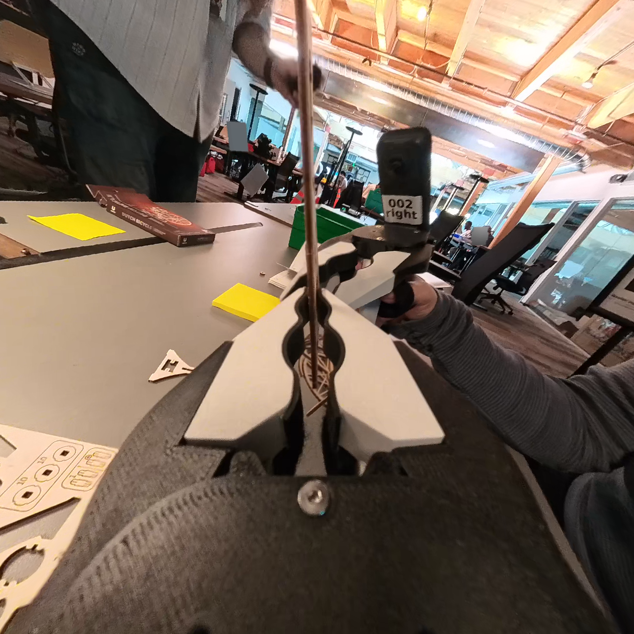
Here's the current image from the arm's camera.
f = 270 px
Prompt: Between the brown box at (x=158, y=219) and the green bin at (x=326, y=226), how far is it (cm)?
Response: 35.9 centimetres.

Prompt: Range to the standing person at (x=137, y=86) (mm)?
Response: 561 millimetres.

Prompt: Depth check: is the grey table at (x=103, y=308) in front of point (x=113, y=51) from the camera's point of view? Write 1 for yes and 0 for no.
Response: 1

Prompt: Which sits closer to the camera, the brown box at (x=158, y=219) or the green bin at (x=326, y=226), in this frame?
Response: The brown box.

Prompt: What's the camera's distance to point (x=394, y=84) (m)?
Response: 4.951 metres.

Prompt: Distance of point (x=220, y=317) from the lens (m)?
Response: 0.324 metres.

